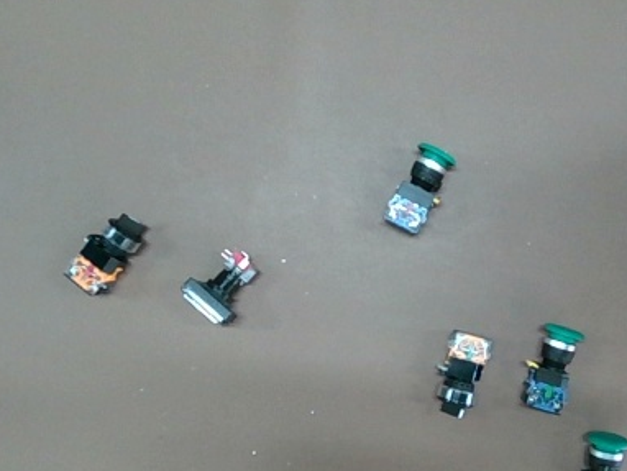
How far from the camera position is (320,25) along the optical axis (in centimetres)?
61.2

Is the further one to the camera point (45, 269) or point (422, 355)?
point (45, 269)

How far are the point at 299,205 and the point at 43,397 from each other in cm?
30.5

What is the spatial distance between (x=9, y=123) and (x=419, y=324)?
42.9cm

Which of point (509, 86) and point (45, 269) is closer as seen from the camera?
point (509, 86)

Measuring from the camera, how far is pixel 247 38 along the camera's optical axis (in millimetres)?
618

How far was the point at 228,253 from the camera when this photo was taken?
23.33 inches

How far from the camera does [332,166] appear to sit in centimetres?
60.2

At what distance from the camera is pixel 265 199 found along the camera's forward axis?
0.608m

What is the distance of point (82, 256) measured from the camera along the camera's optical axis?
0.595 m

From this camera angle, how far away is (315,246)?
60.0 cm

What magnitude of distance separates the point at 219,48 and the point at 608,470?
0.530m

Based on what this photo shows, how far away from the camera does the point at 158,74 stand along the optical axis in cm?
62.6

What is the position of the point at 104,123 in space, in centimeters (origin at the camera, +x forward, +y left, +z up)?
(62.9, 19.4, 10.3)

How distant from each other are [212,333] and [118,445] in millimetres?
140

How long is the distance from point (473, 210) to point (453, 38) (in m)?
0.161

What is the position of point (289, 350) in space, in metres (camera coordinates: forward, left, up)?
(0.596, 0.022, -0.108)

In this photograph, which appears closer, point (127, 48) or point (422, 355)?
point (422, 355)

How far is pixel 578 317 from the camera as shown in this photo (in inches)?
22.35

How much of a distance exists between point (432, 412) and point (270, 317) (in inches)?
6.97

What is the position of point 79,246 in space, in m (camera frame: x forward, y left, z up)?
(0.625, 0.218, -0.012)
